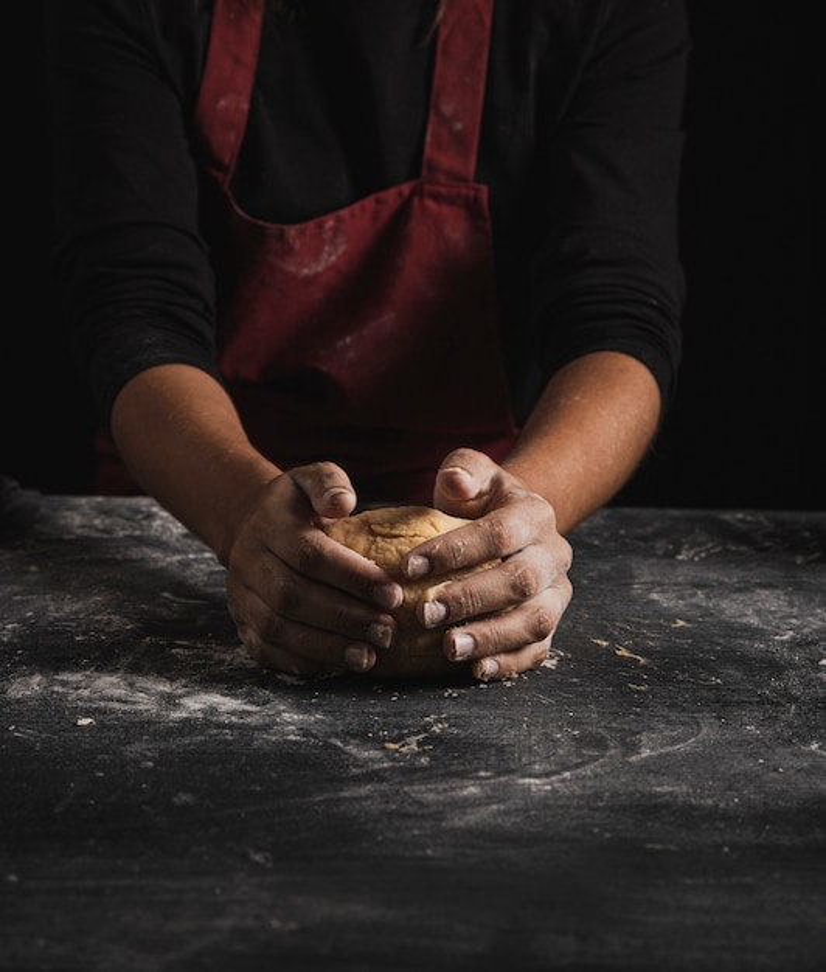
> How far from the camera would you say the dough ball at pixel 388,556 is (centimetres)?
115.7 centimetres
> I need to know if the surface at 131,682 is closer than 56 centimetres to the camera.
No
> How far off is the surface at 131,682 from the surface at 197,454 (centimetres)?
21.7 centimetres
